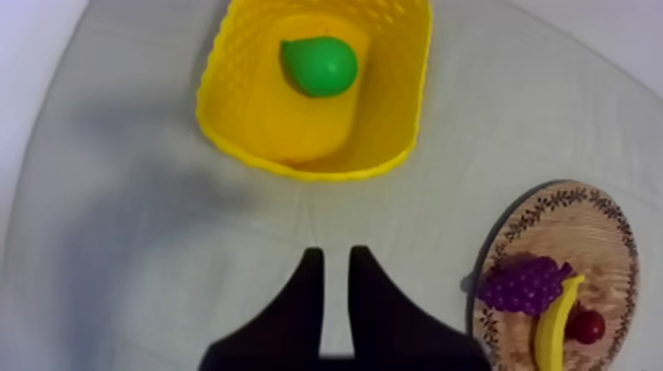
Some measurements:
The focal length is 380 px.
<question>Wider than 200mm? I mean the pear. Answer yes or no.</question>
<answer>No</answer>
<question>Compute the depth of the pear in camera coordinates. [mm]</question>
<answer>371mm</answer>
